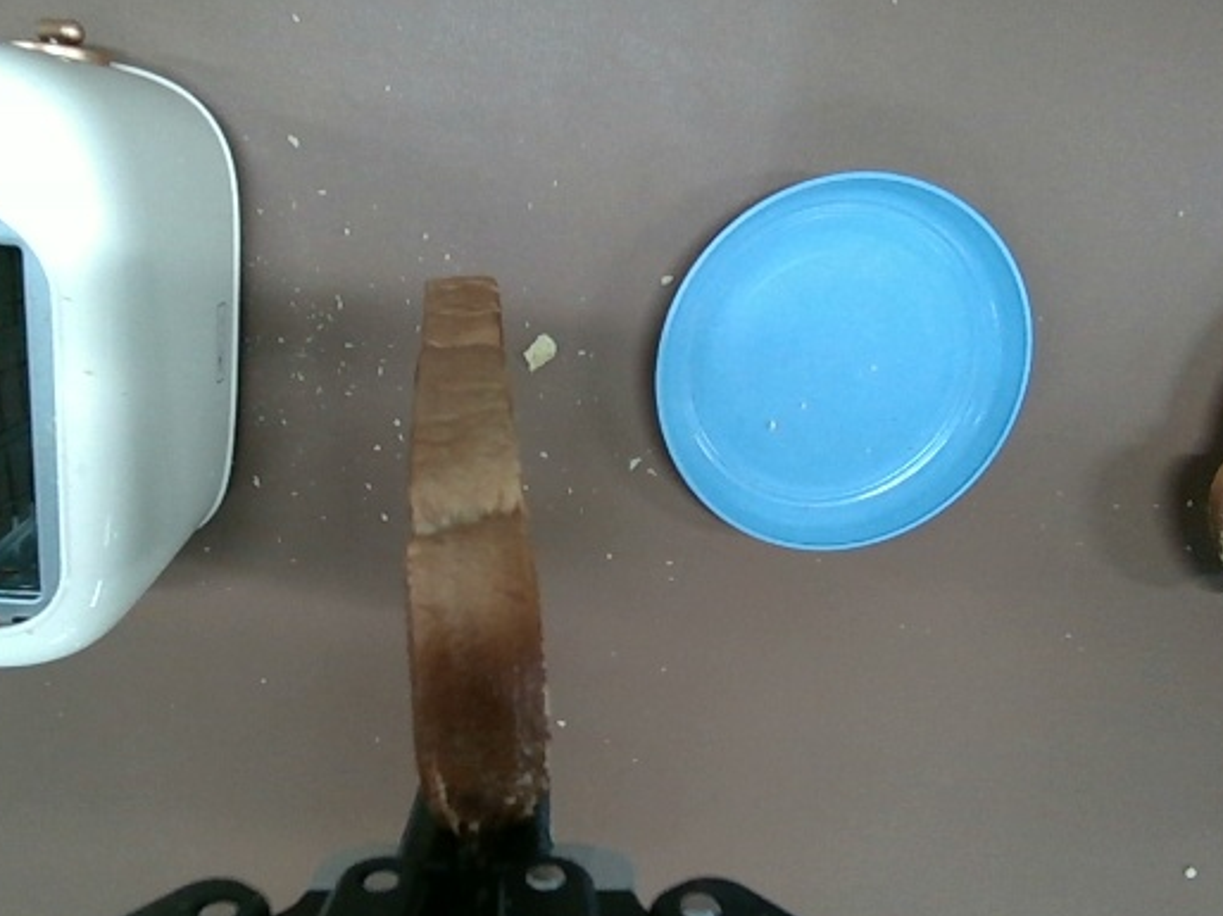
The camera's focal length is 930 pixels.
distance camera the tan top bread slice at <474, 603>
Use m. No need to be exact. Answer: 0.13 meters
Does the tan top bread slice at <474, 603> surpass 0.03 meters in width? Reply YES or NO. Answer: NO
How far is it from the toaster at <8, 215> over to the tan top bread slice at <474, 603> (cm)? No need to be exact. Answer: 25 centimeters
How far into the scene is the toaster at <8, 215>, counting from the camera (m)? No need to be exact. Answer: 0.29 meters
